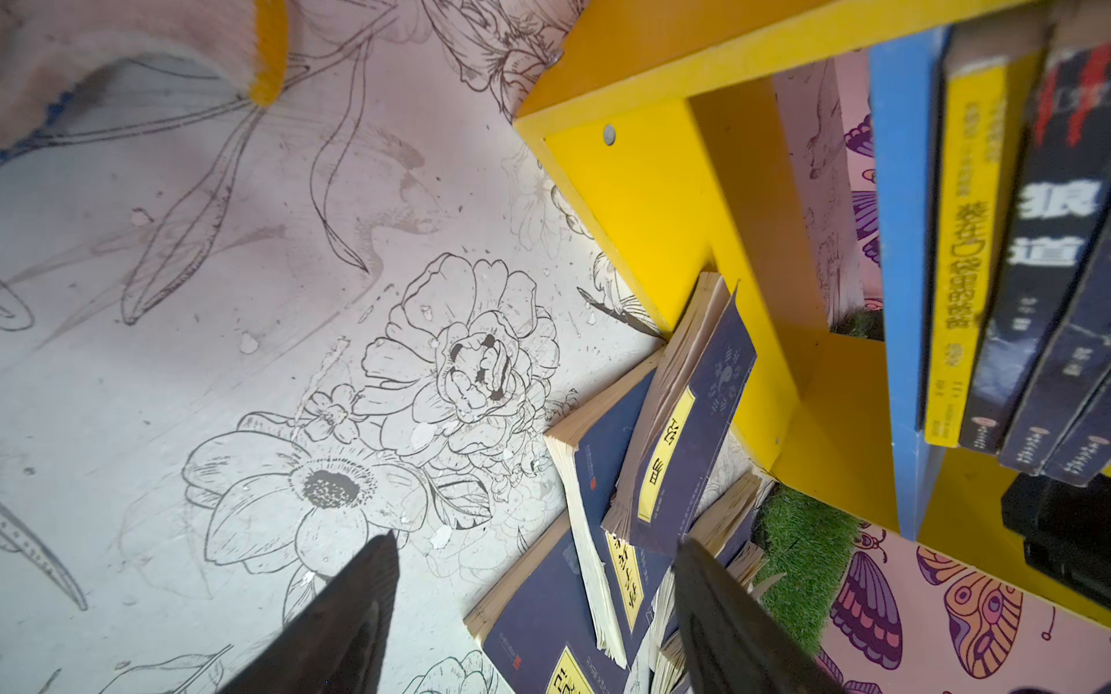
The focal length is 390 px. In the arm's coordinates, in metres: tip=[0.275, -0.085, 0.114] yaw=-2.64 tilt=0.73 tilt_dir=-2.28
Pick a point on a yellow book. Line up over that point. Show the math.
Yellow book: at (993, 59)
Where the gripper would land: (389, 418)
Gap right in the image ≈ 0.079 m
Gap up in the image ≈ 0.105 m
Image right, in the arm's axes = (cos(yaw), sin(yaw)) = (cos(-2.64), sin(-2.64)) = (-0.877, -0.481)
Image up, in the arm's axes = (-sin(yaw), cos(yaw)) = (0.481, -0.877)
Move = gap right × image right + gap up × image up = 0.079 × (-0.877, -0.481) + 0.105 × (0.481, -0.877) = (-0.019, -0.130) m
Goal = tip + move = (0.275, -0.085) + (-0.019, -0.130) = (0.256, -0.215) m
Length of the move = √((-0.019)² + (-0.130)²) = 0.131 m
Lined up already (within 0.02 m)? 0.131 ≥ 0.02, so no
